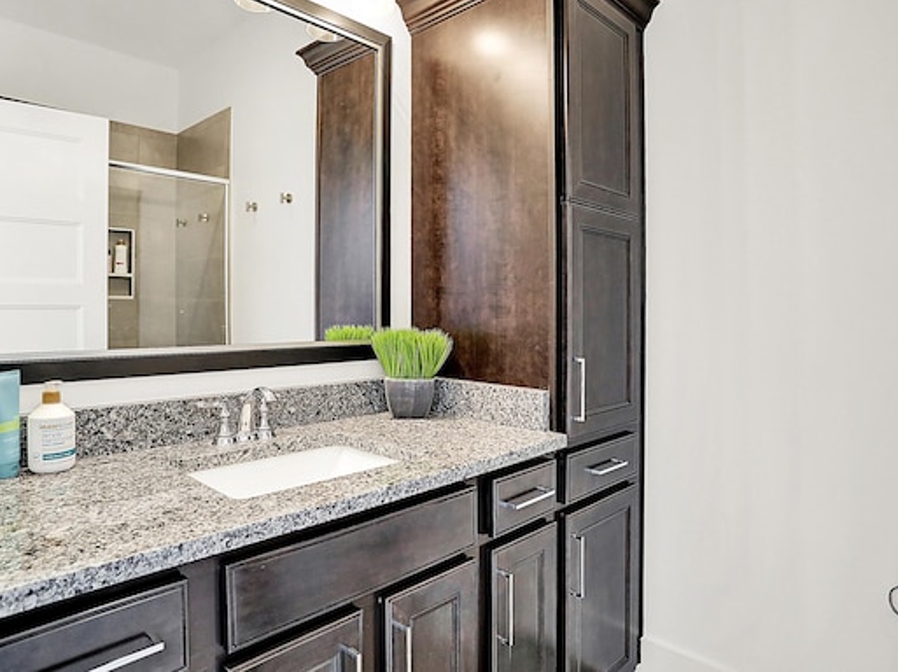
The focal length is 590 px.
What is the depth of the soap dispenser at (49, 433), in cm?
113.1
